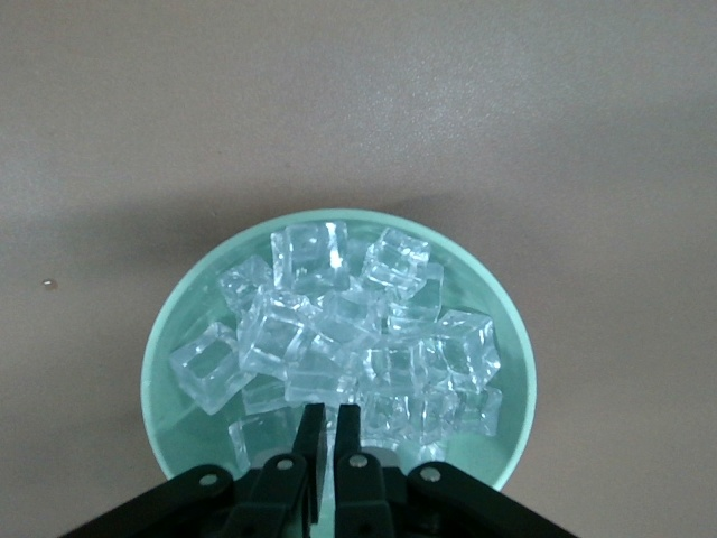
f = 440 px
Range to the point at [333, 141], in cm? 18.0 centimeters.
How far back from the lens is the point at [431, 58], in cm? 17.4 centimeters.
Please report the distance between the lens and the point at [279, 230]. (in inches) 6.0 inches.
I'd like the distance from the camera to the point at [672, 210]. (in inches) 7.5 inches.
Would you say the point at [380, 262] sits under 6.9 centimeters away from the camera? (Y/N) N.
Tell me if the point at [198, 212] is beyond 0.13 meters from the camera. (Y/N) Y.
